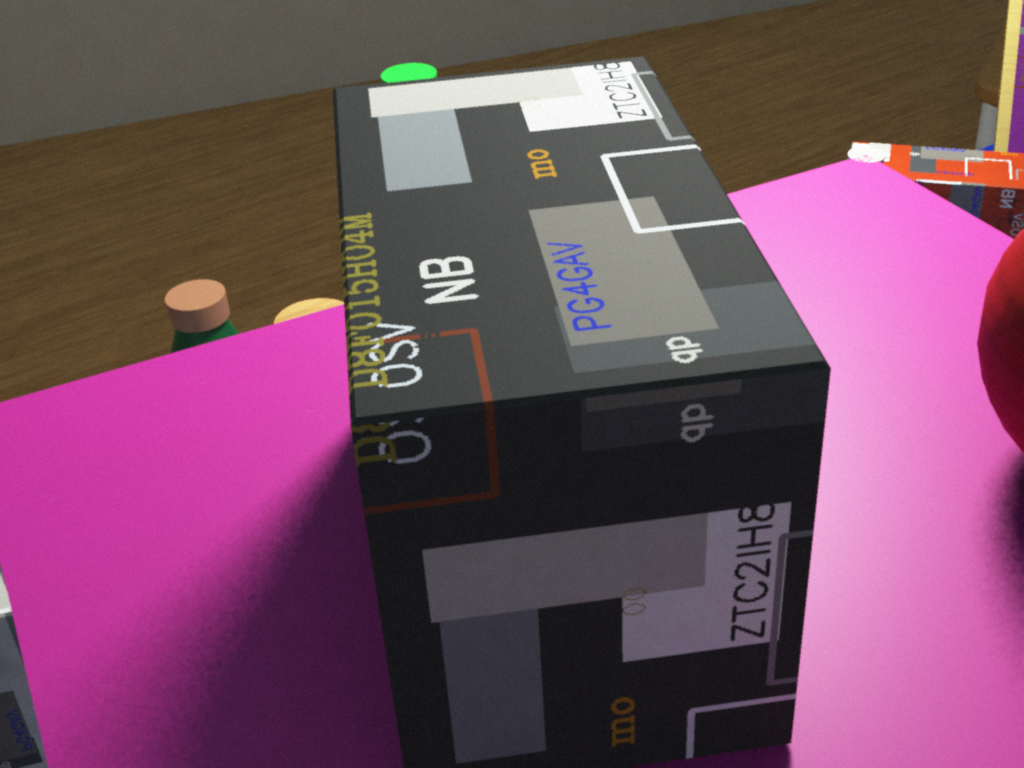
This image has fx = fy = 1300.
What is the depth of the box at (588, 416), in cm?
17.2
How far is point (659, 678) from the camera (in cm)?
20.2
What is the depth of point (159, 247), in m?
2.51
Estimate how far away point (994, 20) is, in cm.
325.0
